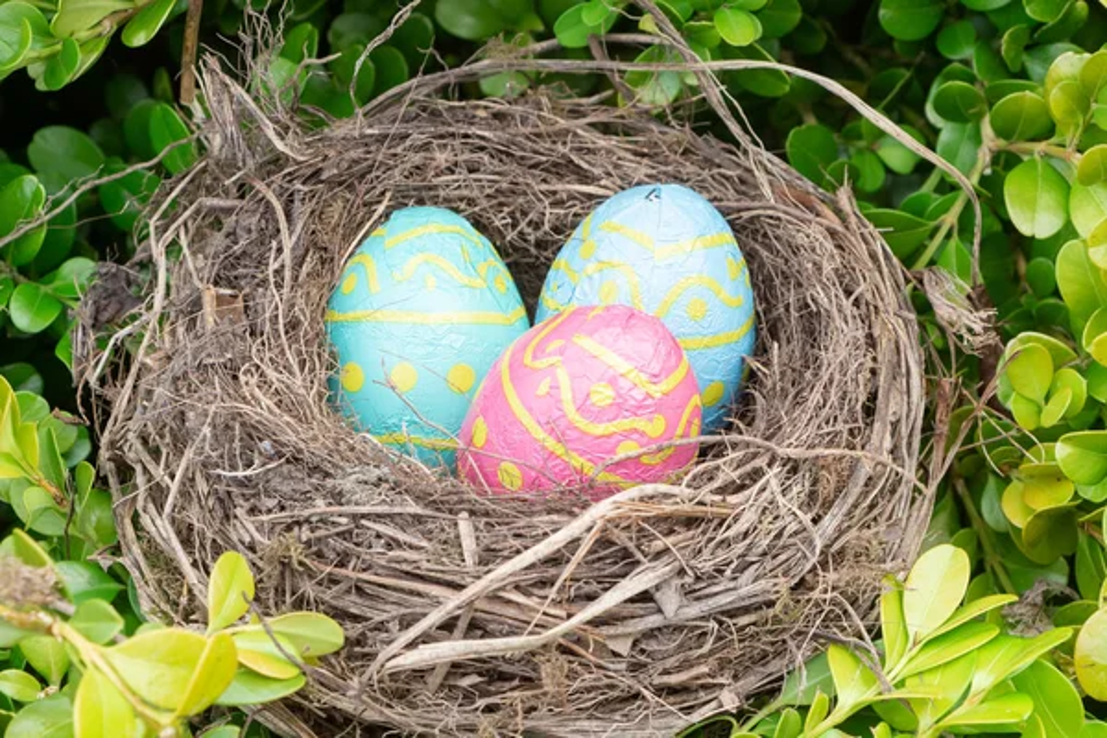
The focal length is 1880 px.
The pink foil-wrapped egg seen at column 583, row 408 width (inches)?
1.1 in
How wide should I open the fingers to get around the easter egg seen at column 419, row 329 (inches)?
1.2 in
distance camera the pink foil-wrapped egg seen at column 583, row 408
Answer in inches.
11.4 in
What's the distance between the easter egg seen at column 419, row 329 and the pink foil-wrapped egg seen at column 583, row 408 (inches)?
1.6 in
